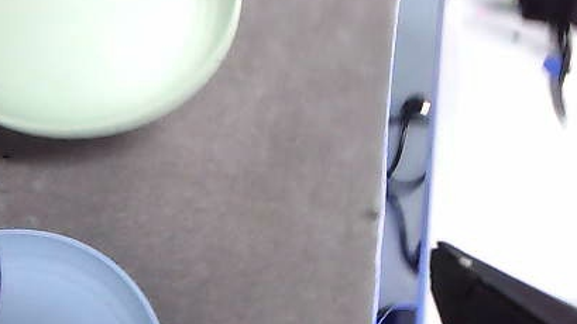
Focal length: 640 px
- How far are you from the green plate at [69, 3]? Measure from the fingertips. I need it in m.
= 0.327
